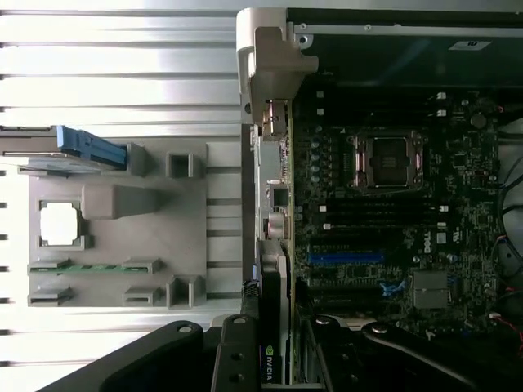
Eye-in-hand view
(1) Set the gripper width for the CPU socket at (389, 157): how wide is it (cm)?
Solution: 8.3 cm
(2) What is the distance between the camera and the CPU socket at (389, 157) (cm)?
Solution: 39.3 cm
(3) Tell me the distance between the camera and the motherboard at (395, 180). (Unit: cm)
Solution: 39.3 cm
